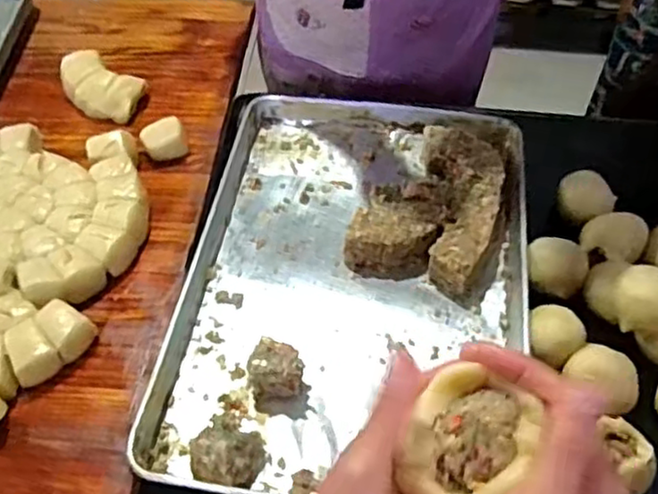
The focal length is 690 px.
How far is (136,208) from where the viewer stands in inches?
34.49

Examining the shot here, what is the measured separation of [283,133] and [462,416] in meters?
0.776

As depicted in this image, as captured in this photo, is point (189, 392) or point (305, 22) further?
point (305, 22)

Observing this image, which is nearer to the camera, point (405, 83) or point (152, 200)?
point (152, 200)

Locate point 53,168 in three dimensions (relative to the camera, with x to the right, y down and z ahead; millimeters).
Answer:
(-371, -105, 912)

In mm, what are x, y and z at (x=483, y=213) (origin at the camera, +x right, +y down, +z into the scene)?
(196, -43, 891)

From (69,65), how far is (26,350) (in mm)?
526

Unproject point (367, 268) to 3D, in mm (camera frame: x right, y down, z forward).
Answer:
(51, 28, 909)

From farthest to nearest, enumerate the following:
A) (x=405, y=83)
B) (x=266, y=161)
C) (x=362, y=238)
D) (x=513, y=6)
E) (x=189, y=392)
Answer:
(x=513, y=6) → (x=405, y=83) → (x=266, y=161) → (x=362, y=238) → (x=189, y=392)

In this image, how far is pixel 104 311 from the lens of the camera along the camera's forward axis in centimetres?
82.2

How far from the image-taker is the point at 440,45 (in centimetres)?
112.7

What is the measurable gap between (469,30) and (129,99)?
0.558m

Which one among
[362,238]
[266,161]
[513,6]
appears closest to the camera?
[362,238]

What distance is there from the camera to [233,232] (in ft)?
3.064

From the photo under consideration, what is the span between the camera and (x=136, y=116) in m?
1.047

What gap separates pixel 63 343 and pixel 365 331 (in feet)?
1.136

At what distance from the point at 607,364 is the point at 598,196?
25.3cm

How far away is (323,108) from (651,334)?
0.558 m

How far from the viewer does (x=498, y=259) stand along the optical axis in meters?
0.910

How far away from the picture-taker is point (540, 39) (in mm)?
2306

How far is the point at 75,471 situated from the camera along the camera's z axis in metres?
0.695

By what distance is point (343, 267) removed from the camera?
893 mm

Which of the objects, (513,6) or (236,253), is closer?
(236,253)
